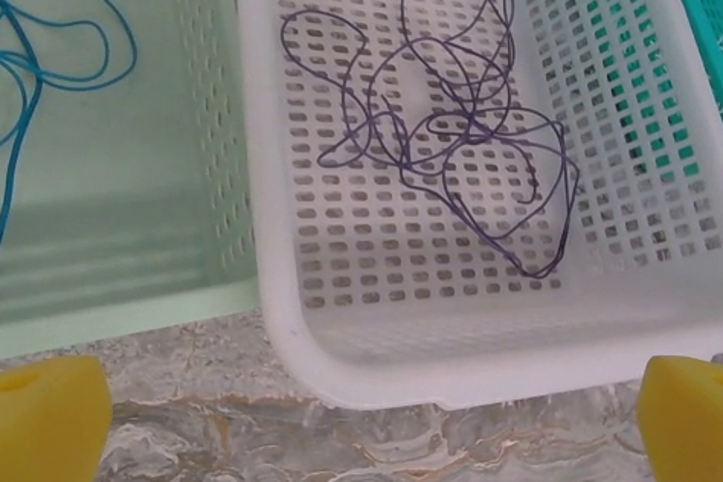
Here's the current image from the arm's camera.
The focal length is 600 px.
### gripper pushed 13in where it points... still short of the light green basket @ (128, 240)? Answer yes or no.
no

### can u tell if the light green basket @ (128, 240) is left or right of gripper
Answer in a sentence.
From the hand's current position, the light green basket @ (128, 240) is to the left.

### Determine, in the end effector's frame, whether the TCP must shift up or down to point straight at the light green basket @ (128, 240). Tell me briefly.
It's down.

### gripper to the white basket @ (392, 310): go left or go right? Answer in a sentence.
With the gripper as reference, the white basket @ (392, 310) sits to the right.

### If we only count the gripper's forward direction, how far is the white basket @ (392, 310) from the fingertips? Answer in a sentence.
For the fingertips to be even with the white basket @ (392, 310), the arm must advance 190mm.

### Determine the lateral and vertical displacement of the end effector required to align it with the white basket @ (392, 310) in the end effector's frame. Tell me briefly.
Move the gripper 12mm right and 139mm down.

